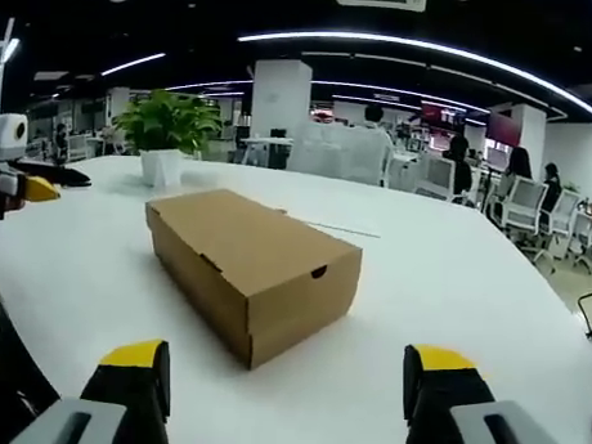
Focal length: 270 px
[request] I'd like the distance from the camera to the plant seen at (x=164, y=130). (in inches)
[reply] I'd say 29.7 in.
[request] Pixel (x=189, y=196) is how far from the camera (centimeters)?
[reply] Maybe 42.5 cm.
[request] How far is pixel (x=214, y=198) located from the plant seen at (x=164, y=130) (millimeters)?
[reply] Roughly 508 mm.
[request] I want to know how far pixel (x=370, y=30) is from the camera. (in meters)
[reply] I'd estimate 3.216 m.
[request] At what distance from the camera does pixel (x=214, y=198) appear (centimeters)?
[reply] That's 42.2 cm.
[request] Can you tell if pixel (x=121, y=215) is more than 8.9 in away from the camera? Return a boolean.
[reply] True
